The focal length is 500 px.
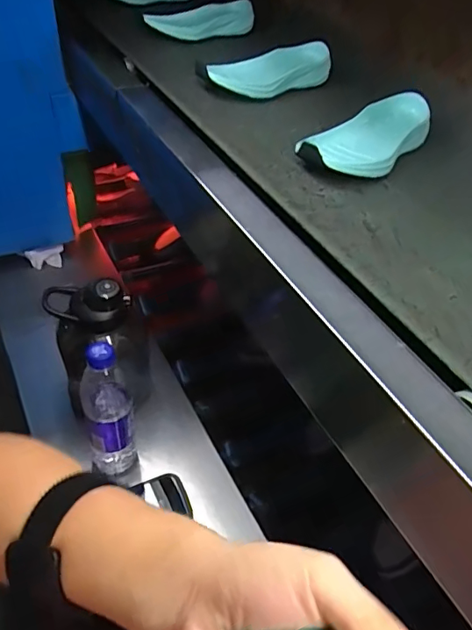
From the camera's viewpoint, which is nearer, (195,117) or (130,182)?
(195,117)

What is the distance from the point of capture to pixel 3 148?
1.139 metres

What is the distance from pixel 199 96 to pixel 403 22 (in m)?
0.302

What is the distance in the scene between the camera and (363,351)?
0.342m

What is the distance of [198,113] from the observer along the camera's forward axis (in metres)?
0.605

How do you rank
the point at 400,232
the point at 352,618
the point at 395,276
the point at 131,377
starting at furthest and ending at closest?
1. the point at 131,377
2. the point at 400,232
3. the point at 395,276
4. the point at 352,618

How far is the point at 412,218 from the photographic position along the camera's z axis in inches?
18.81

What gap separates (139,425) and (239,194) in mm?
446

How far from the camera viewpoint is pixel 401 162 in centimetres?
56.1

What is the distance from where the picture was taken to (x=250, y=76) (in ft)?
2.092

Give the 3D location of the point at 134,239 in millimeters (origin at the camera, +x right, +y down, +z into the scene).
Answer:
(-243, -182, 1197)

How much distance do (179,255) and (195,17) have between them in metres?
0.498

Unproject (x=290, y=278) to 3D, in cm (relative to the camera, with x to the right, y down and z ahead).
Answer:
(4.2, -2.8, 38.6)

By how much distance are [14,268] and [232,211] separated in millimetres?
730

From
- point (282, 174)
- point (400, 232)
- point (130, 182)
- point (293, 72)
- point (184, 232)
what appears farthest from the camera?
point (130, 182)

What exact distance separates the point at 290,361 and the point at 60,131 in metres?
0.622

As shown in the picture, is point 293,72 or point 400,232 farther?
point 293,72

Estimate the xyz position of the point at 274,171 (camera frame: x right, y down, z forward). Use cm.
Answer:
(4.0, -15.0, 52.4)

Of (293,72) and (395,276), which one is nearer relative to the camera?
(395,276)

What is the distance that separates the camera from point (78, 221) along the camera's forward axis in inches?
44.27

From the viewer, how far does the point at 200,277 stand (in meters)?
1.136

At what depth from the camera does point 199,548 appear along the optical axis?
22.6 centimetres

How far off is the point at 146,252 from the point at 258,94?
61.5 cm
